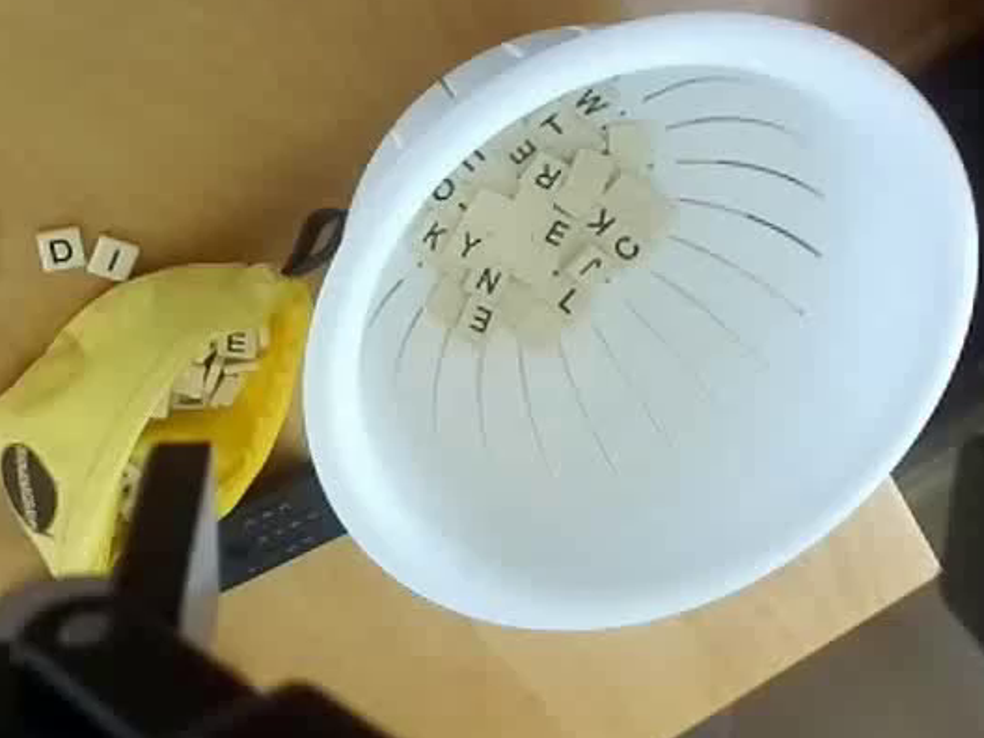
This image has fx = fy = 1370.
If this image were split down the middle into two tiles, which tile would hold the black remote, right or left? left
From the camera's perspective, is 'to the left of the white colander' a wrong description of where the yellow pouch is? no
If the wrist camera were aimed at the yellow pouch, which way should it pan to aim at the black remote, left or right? right
